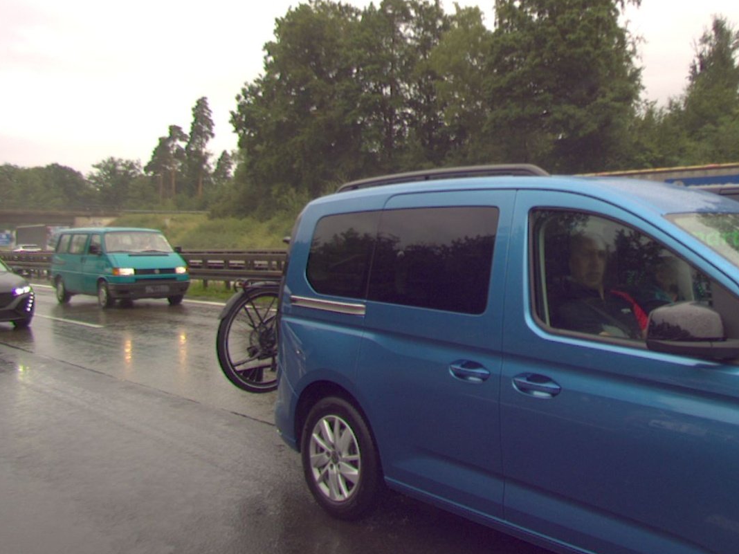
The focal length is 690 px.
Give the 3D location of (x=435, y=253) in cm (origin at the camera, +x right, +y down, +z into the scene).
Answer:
(31, -11, 321)

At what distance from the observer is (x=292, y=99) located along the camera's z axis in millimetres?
77214

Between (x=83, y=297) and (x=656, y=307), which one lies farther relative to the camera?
(x=83, y=297)

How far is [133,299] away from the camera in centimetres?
1753

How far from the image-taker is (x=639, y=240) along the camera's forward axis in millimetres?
2399

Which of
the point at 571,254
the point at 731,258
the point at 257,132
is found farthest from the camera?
the point at 257,132

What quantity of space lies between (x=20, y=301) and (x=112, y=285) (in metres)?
3.51

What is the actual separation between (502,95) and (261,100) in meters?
38.1

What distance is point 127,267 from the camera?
57.0 ft

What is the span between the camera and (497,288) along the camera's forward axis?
3.19 meters

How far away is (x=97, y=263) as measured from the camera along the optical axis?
17442 millimetres

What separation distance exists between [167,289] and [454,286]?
15685mm

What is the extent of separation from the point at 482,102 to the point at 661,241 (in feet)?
199

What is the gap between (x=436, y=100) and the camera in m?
58.9

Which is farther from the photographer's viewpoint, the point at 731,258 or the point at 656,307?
the point at 656,307

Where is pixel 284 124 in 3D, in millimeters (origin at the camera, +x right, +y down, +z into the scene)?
(-8802, -15702, 73972)

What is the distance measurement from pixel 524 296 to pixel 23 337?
37.3ft

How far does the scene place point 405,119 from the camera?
74.1 meters

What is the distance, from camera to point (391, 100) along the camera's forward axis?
69.6 meters

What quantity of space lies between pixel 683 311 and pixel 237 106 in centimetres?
8198

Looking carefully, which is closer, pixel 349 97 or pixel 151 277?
pixel 151 277

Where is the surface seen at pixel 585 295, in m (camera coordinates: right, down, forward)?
(1.14, 0.10, 3.55)

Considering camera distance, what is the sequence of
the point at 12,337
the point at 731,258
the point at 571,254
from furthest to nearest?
the point at 12,337 → the point at 571,254 → the point at 731,258
